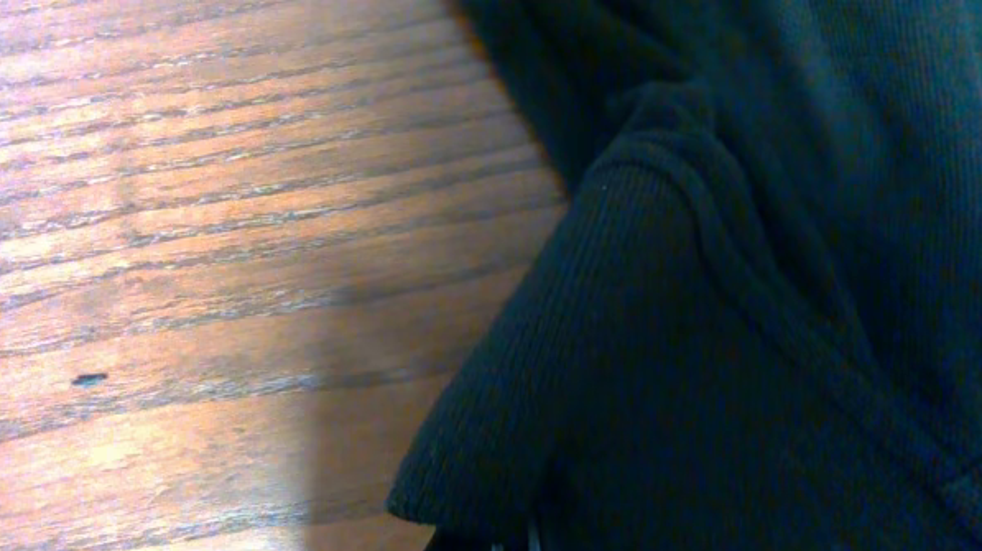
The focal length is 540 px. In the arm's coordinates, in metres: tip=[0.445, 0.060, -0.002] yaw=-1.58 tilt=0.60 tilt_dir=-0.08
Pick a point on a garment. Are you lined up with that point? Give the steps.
Garment: at (739, 403)
Where the gripper would land if lowered straight down: (506, 480)
Offset right in the picture ≈ 0.048 m
Offset up in the picture ≈ 0.015 m
Picture right, in the arm's axes = (cos(yaw), sin(yaw)) = (cos(-1.58), sin(-1.58)) = (-0.009, -1.000)
Picture up, in the arm's axes = (-sin(yaw), cos(yaw)) = (1.000, -0.009)
Move = offset right * picture right + offset up * picture up = 0.048 * (-0.009, -1.000) + 0.015 * (1.000, -0.009) = (0.015, -0.048) m
Target = tip + move = (0.445, 0.060) + (0.015, -0.048) = (0.460, 0.012) m
Distance to move = sqrt(0.015^2 + (-0.048)^2) = 0.050 m
Lined up (within 0.02 m)? 0.050 >= 0.02, so no
